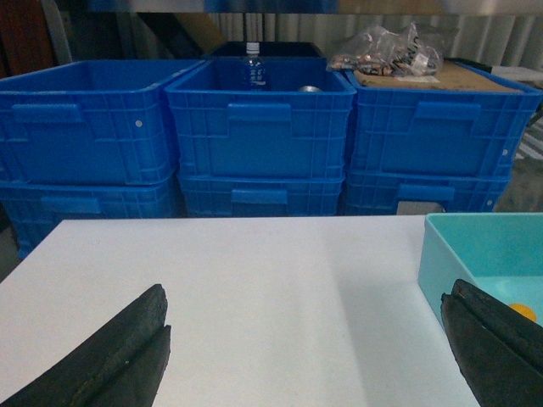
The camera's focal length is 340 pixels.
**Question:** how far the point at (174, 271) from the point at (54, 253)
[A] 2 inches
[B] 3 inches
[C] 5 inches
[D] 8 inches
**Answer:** [D] 8 inches

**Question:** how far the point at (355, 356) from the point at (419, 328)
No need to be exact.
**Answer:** 4 inches

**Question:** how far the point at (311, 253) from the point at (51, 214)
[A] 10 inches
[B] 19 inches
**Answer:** [B] 19 inches

